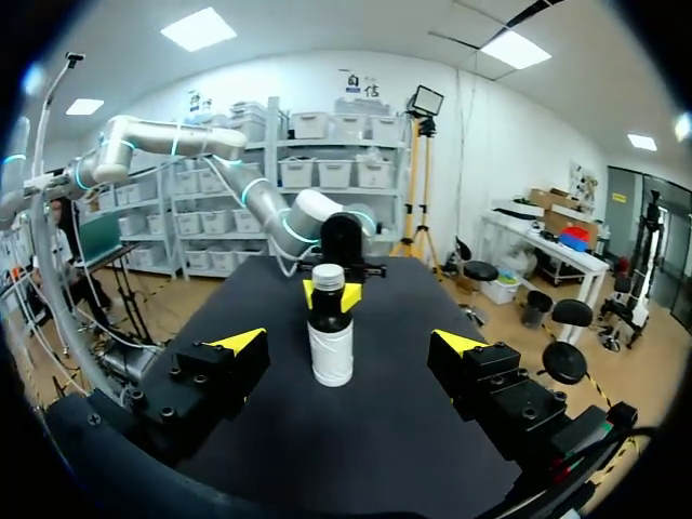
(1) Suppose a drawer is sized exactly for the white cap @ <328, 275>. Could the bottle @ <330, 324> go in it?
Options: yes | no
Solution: no
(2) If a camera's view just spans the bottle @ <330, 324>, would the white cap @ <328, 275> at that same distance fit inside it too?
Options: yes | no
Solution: yes
